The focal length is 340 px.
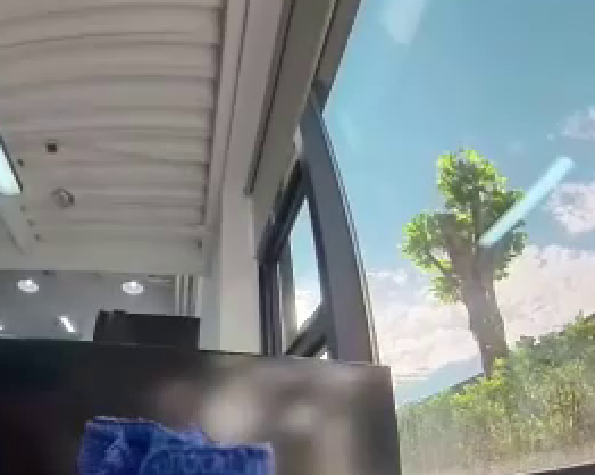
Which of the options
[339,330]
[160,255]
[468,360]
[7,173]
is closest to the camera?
[468,360]

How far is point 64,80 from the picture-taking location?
2.170m

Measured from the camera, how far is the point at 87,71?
7.181 feet

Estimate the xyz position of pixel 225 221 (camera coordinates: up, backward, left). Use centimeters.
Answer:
(13.2, -263.2, 52.3)

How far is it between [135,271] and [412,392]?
3.231 meters

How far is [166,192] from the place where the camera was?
3.165m

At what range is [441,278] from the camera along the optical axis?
38.64 inches

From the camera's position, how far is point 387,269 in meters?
1.200

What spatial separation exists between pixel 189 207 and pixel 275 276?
4.905ft

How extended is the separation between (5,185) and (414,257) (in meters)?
2.882

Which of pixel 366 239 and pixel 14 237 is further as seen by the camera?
pixel 14 237

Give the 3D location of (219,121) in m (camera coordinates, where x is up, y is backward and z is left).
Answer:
(0.856, -2.559, 0.522)

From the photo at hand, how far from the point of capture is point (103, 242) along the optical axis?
135.24 inches

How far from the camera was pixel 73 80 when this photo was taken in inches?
86.32

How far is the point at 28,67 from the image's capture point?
2.000 m

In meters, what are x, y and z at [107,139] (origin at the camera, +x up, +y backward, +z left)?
(0.893, -2.622, 1.455)

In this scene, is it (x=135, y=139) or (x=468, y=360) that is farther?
(x=135, y=139)

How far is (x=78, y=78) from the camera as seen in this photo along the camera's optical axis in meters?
2.195

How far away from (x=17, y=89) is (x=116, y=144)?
2.920 ft

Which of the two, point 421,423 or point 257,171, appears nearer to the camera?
point 421,423

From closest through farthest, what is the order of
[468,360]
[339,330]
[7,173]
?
[468,360] < [339,330] < [7,173]

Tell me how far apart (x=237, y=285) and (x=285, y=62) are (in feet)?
4.511

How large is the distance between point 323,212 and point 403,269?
0.423m
